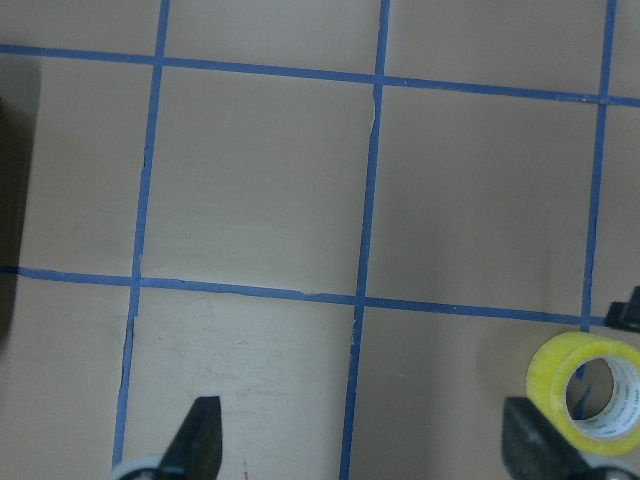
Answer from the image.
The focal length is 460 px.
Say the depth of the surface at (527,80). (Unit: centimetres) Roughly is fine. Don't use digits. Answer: Fifty centimetres
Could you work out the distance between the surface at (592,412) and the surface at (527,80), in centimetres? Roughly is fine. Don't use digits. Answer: Thirty-six centimetres
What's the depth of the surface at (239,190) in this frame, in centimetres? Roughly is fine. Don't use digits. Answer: Fifty centimetres
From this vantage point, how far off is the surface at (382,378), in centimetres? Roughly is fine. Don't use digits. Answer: Forty-nine centimetres
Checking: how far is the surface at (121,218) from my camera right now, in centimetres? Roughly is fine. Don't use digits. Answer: Fifty centimetres
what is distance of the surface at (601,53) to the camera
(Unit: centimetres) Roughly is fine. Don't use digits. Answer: Fifty centimetres
